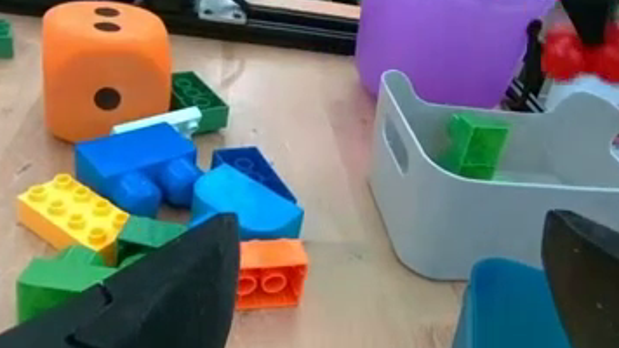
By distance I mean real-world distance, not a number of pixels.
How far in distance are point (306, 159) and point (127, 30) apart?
159 mm

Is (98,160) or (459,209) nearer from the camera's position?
(459,209)

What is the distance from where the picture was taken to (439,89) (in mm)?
489

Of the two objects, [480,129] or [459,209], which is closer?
[459,209]

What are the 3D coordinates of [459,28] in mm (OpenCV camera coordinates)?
(123, -119, 449)

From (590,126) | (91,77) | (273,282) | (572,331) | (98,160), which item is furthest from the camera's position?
(590,126)

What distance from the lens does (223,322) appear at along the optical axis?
97mm

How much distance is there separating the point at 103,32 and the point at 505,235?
0.281 metres

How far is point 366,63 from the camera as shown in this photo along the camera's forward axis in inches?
20.76

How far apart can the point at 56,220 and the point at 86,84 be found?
10.4 centimetres

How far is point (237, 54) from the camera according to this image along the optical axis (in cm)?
57.2

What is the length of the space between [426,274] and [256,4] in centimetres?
41.8

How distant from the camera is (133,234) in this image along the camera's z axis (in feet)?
0.960

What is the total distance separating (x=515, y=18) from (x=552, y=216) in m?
0.393

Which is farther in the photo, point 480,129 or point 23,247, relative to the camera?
point 480,129

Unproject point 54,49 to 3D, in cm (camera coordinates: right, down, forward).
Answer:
(-16.2, -8.0, 36.1)

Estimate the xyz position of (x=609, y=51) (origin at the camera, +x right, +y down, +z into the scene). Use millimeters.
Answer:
(181, -74, 326)

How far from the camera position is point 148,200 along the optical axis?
1.084ft

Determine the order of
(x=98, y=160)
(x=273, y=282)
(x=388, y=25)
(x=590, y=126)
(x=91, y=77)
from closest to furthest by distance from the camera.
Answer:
(x=273, y=282) → (x=98, y=160) → (x=91, y=77) → (x=590, y=126) → (x=388, y=25)

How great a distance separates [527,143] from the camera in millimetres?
447

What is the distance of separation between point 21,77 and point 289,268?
30.4 cm

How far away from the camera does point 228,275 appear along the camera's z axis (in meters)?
0.098

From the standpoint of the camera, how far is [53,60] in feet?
1.190
